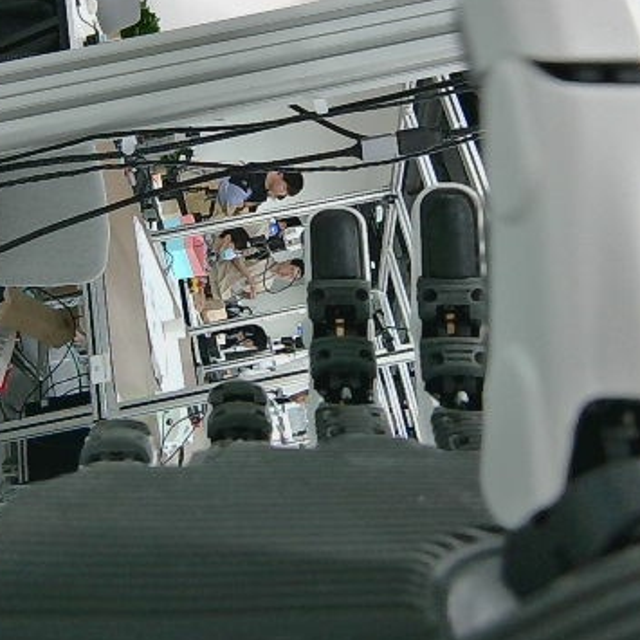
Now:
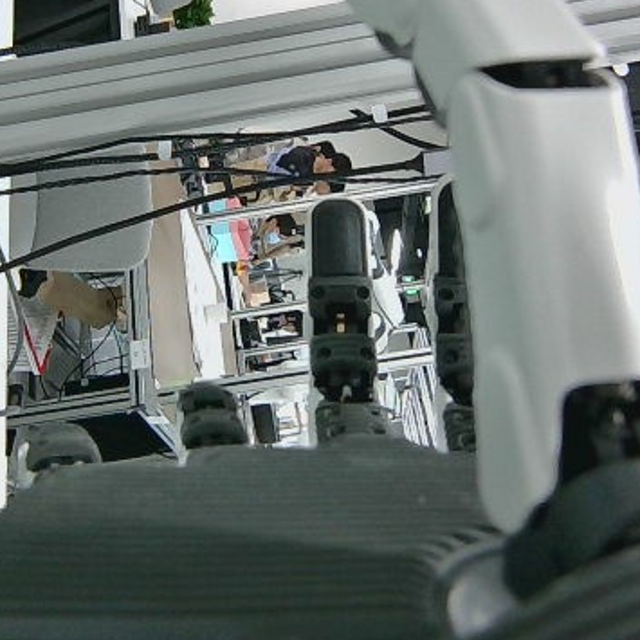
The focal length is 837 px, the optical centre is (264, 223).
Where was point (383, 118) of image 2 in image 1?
[329, 108]
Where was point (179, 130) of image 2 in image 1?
[144, 125]
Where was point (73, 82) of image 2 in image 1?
[44, 83]
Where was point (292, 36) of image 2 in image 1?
[245, 38]
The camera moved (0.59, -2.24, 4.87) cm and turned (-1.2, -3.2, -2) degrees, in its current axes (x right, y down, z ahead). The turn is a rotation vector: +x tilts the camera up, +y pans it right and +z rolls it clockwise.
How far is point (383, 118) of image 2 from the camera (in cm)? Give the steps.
Match in image 1: (329, 108)
Lens distortion: small
With the camera's turn undone = (329, 108) rotated by (1.2, 3.2, 2) degrees = (381, 93)
Parallax in y = 93 - 118 = -25 px
Pixels from centre = 93 - 223 = -130 px
Depth = (focal length · move down - pixels from centre · move ahead) / parallax = (837 · (-2.24) - (-130) · 4.87) / (-25) = (-1874.88 - (-633.1)) / (-25) = -1241.78 / (-25) = 49.7 cm
